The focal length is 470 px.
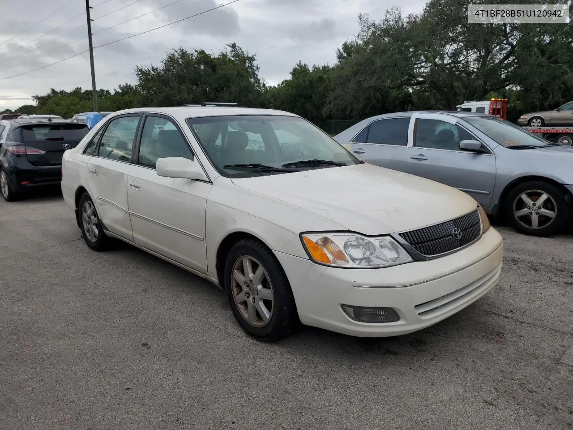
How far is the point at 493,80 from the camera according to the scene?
22688 millimetres

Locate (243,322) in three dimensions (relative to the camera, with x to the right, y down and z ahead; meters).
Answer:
(-0.31, 0.76, 3.32)

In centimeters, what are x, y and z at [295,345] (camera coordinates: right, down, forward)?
(6, 89, 317)

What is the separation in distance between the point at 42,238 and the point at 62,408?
4.24m

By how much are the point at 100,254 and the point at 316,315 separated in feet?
11.3

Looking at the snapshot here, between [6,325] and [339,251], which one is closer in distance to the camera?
[339,251]

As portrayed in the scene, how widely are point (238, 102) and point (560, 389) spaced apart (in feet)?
122

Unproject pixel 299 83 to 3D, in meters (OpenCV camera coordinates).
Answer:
(1.02, -10.15, 35.94)

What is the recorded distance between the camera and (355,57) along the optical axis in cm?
2570

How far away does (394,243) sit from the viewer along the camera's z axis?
277 cm

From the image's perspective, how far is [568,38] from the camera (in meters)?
20.7

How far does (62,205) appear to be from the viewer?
8.61 meters

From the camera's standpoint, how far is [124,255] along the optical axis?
531cm

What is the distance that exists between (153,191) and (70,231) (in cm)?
312

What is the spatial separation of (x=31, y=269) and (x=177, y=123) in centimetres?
241

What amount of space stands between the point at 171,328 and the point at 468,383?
6.82 feet

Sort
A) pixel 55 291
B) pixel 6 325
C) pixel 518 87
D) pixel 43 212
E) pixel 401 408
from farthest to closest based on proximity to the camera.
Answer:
pixel 518 87
pixel 43 212
pixel 55 291
pixel 6 325
pixel 401 408

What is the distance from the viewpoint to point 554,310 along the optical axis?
3.59 meters

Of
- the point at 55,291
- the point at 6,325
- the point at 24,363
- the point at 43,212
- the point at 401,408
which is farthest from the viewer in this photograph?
the point at 43,212

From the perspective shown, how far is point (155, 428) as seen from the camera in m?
2.39

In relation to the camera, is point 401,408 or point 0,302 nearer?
point 401,408

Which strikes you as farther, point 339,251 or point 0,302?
point 0,302

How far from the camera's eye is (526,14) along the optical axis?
68.0 feet
